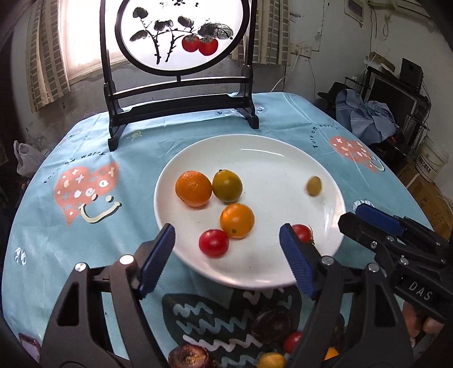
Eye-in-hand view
0.03 meters wide hole, the orange near (x=192, y=187) pass or not
=> No
which is nearer, the orange near (x=192, y=187) or the dark stand near (x=243, y=102)
Reply in plain English.
=> It's the orange.
Can you estimate how far the dark stand near (x=243, y=102) is from the orange near (x=192, y=187)? Reply in plain English.
=> roughly 0.316 meters
